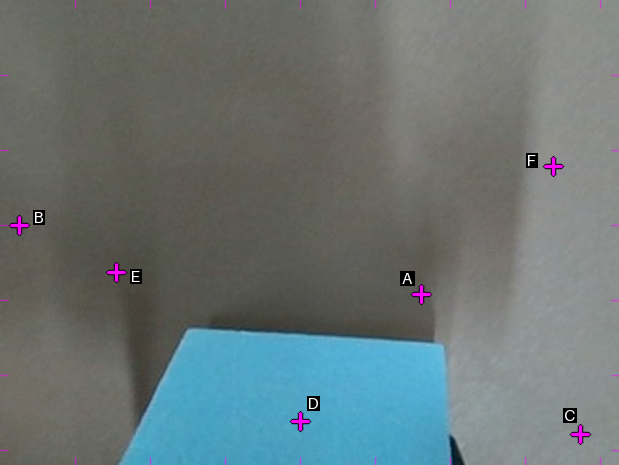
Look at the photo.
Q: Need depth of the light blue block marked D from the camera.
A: 134 millimeters.
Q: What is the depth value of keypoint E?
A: 172 millimeters.
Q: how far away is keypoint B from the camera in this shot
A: 170 millimeters.
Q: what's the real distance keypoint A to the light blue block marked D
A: 50 millimeters.
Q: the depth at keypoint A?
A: 169 millimeters.
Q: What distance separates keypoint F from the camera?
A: 159 millimeters.
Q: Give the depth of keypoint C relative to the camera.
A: 177 millimeters.
